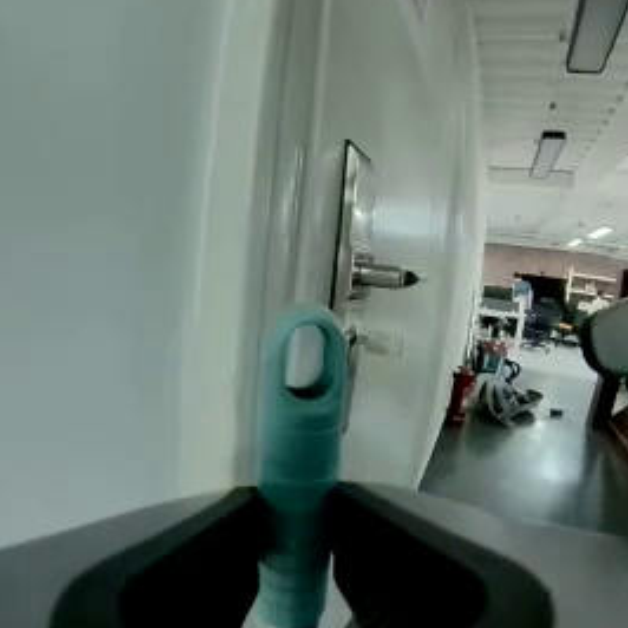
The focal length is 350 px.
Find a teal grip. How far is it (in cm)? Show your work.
Location: (303, 423)
Endpoints: (261, 465), (336, 468)
Size in pixels = √((336 − 261)² + (468 − 465)²) = 75 px
Physical size ≈ 2.2 cm
Depth = focal length × physical size / size in pixels = 350 × 2.2 / 75 = 10.3 cm
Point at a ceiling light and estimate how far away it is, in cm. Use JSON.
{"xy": [548, 147], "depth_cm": 249.2}
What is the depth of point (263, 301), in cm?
20.8
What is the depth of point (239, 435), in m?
0.205
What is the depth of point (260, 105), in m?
0.170
